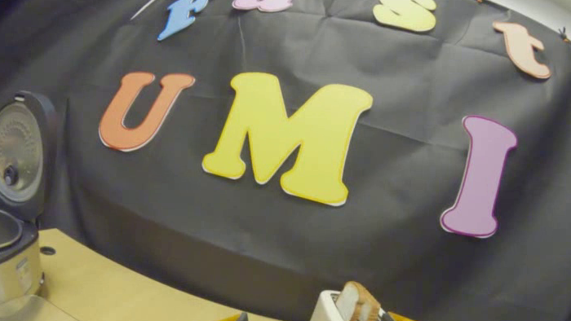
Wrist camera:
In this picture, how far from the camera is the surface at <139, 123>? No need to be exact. About 0.75 m.
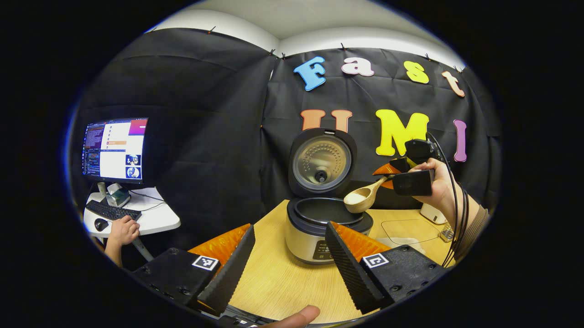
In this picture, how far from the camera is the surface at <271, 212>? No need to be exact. About 0.62 m.
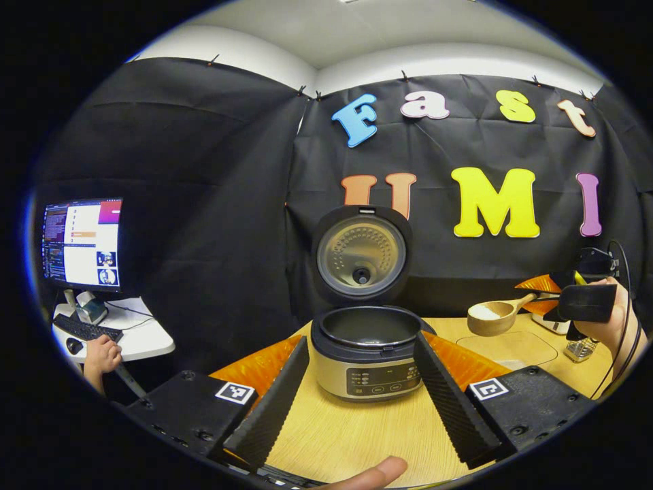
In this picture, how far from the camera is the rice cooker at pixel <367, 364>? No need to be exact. About 0.24 m.
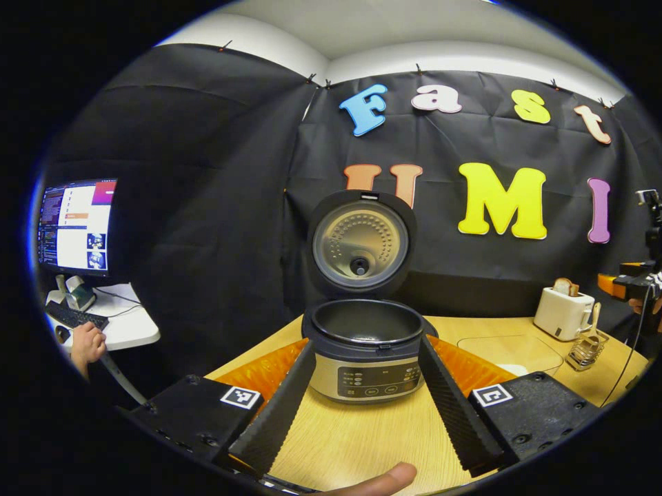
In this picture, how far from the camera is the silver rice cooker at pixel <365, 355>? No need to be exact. About 0.24 m.
